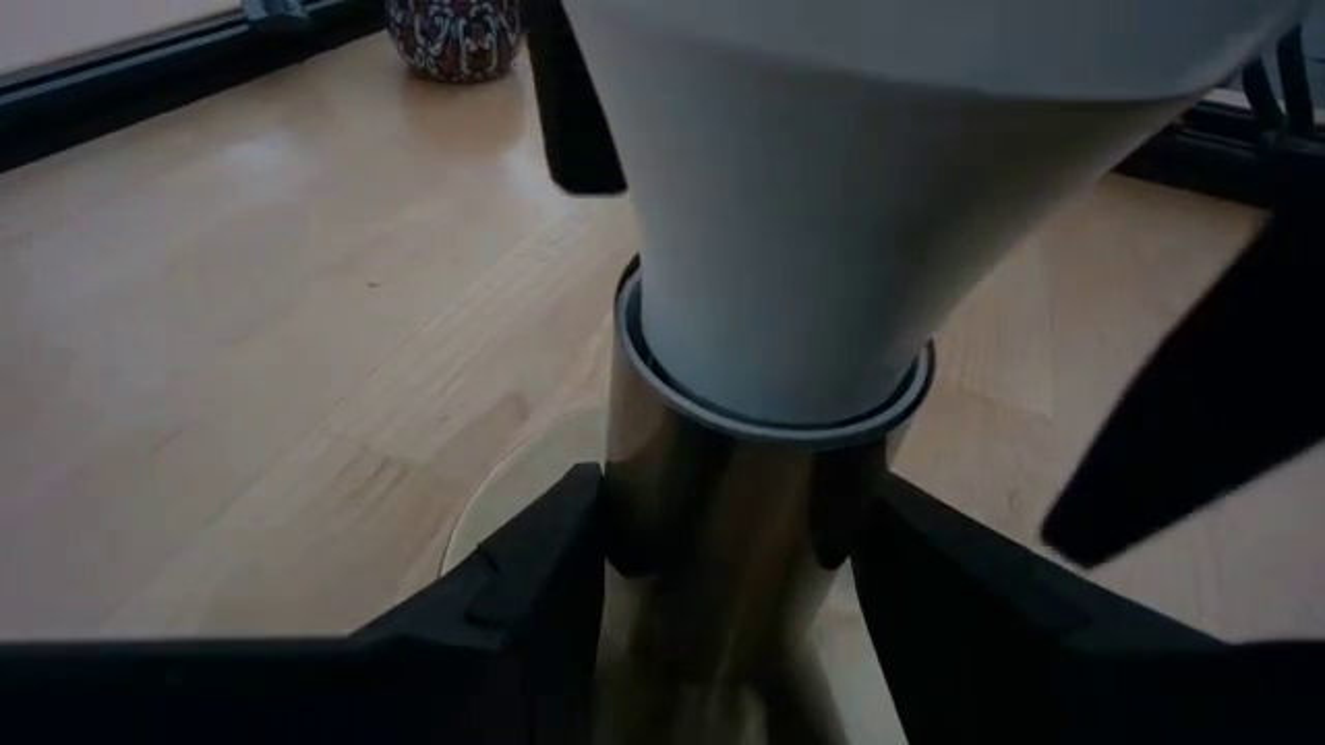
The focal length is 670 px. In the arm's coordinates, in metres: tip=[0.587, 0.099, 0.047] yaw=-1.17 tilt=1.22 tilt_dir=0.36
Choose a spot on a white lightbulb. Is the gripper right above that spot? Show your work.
White lightbulb: at (831, 207)
Where the gripper would land: (705, 580)
Offset right in the picture ≈ -0.005 m (measured in the arm's xy plane; from this camera angle, the point appears right of the landing spot)
Offset up in the picture ≈ -0.024 m (measured in the arm's xy plane; from this camera angle, the point appears above the landing spot)
Picture right, in the arm's axes = (cos(yaw), sin(yaw)) = (cos(-1.17), sin(-1.17)) = (0.390, -0.921)
Picture up, in the arm's axes = (-sin(yaw), cos(yaw)) = (0.921, 0.390)
Move = offset right × picture right + offset up × picture up = -0.005 × (0.390, -0.921) + (-0.024) × (0.921, 0.390) = (-0.024, -0.005) m
Goal = tip + move = (0.587, 0.099) + (-0.024, -0.005) = (0.563, 0.094) m
Length of the move = √((-0.024)² + (-0.005)²) = 0.025 m
Lined up (within 0.02 m)? 0.025 ≥ 0.02, so no
